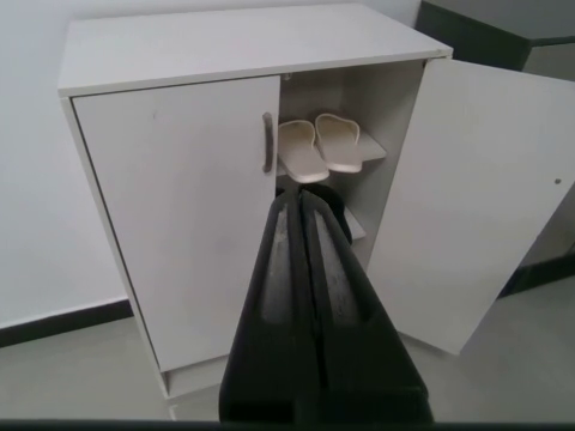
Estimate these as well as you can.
As far as I can tell, point column 524, row 152 is 0.596 meters from the camera.
As far as I can tell, point column 437, row 34 is 0.771 meters from the camera.
As far as I can tell, point column 143, row 111 is 0.443 meters from the camera.
As far as I can tell, point column 465, row 214 is 0.694 meters from the camera.
As far as I can tell, point column 261, row 195 is 0.598 meters from the camera.
